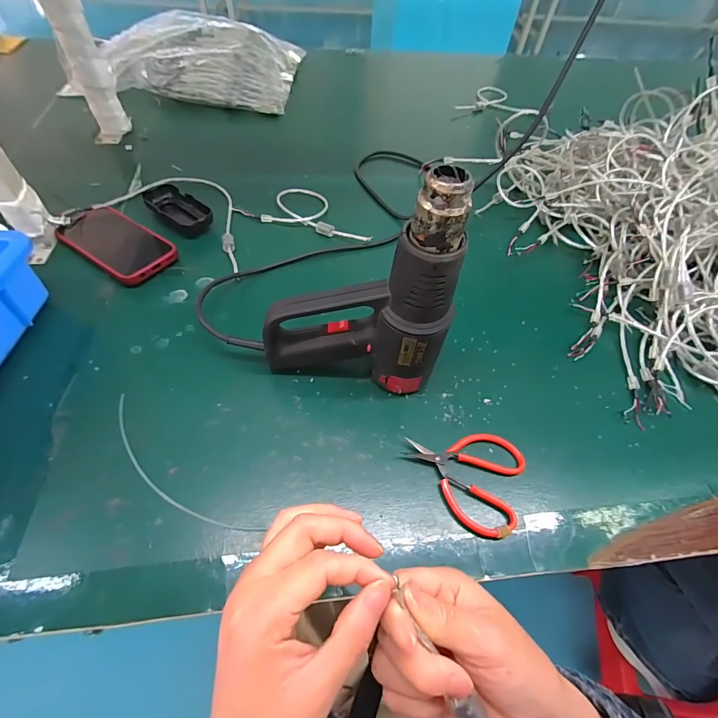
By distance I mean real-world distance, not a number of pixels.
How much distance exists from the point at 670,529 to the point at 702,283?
1.098 feet

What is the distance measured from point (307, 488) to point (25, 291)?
37.2 cm

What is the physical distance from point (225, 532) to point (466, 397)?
0.27 metres

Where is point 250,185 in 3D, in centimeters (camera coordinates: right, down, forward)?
(-18.0, -28.7, 62.3)

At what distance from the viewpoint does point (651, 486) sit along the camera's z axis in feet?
1.24

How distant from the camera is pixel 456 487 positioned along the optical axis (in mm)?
358

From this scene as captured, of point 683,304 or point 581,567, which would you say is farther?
point 683,304

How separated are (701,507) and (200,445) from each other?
0.49 metres

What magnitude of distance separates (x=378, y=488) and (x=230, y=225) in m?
0.43

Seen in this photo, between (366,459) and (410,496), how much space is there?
0.05 m

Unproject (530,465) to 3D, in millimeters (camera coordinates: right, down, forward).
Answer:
(170, 106, 375)

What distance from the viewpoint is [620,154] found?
595 millimetres

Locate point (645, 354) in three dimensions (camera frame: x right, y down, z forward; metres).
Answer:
(0.346, -0.006, 0.456)

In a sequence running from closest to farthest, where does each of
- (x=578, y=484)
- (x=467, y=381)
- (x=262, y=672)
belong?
1. (x=262, y=672)
2. (x=578, y=484)
3. (x=467, y=381)

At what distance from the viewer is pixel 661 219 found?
474 millimetres

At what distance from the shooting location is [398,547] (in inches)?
12.86

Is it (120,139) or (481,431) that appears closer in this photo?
(481,431)

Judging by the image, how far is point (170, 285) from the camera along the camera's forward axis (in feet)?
1.59

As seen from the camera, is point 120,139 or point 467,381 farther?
point 120,139

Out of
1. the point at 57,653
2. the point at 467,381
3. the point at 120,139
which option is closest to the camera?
the point at 467,381

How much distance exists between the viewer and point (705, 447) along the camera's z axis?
0.40 meters

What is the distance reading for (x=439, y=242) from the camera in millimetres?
273

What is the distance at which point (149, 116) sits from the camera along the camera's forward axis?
0.76 metres
